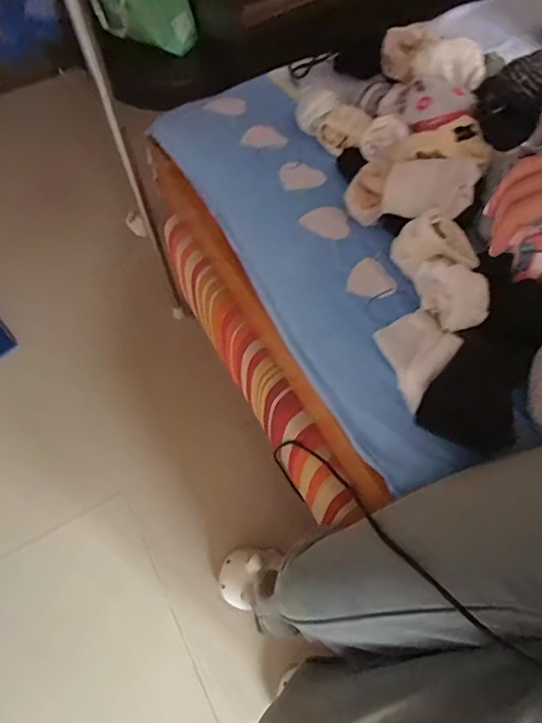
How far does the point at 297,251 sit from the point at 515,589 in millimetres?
405

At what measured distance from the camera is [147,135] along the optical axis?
75.7 centimetres

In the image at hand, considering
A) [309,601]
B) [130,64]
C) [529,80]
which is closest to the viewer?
[309,601]

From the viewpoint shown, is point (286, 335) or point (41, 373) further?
point (41, 373)

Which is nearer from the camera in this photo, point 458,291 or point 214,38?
point 458,291

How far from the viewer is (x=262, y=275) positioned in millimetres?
567

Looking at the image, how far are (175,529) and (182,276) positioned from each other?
618mm

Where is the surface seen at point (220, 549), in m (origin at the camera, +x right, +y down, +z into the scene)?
(-0.117, 0.441, 1.083)

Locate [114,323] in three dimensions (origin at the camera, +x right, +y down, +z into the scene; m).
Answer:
(-0.455, -0.109, 1.342)

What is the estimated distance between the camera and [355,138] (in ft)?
2.078

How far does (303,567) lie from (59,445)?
91.1cm

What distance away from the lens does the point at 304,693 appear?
0.438 m

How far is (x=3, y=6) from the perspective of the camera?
0.539m

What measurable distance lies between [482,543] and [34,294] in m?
1.252

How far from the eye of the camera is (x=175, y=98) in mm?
1681

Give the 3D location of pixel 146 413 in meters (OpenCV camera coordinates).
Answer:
(-0.345, 0.144, 1.286)

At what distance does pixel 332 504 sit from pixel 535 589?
26.6 cm

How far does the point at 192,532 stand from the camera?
3.626ft

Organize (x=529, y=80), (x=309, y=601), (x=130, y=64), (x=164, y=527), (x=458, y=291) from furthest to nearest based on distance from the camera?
(x=130, y=64)
(x=164, y=527)
(x=529, y=80)
(x=458, y=291)
(x=309, y=601)

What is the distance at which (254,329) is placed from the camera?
68.7 centimetres

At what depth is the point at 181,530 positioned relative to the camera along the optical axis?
3.611ft

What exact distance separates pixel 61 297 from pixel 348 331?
104.9cm

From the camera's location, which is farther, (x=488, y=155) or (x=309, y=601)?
(x=488, y=155)
